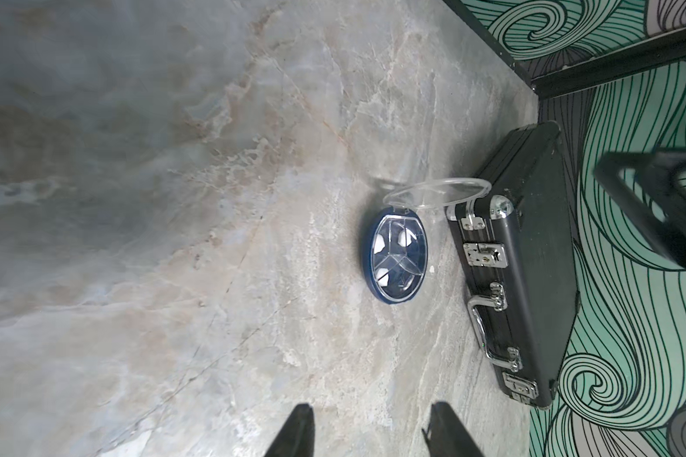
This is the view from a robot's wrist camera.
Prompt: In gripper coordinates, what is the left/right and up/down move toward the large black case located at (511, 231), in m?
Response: 0.135 meters to the right; 0.028 meters down

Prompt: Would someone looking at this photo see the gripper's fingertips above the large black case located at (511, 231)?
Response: no

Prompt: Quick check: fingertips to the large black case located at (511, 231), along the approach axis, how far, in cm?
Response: ~19.4 centimeters

